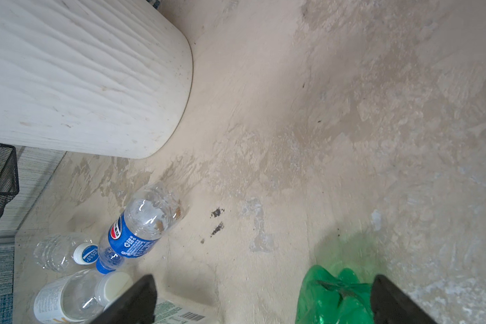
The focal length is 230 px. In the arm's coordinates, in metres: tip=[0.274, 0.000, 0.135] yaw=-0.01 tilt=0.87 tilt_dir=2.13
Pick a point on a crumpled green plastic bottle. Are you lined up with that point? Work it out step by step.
Crumpled green plastic bottle: at (332, 316)
Going straight down, the gripper lands at: (342, 257)
Offset right in the image ≈ 0.002 m
Offset up in the image ≈ -0.029 m
Image right, in the arm's axes = (cos(yaw), sin(yaw)) = (cos(-0.01), sin(-0.01)) = (1.000, -0.010)
Image up, in the arm's axes = (-sin(yaw), cos(yaw)) = (0.010, 1.000)
Move = offset right * image right + offset up * image up = 0.002 * (1.000, -0.010) + (-0.029) * (0.010, 1.000) = (0.002, -0.029) m
Goal = tip + move = (0.274, 0.000) + (0.002, -0.029) = (0.276, -0.029) m
Length of the move = sqrt(0.002^2 + (-0.029)^2) = 0.029 m
Lined up (within 0.02 m)? 0.029 >= 0.02, so no
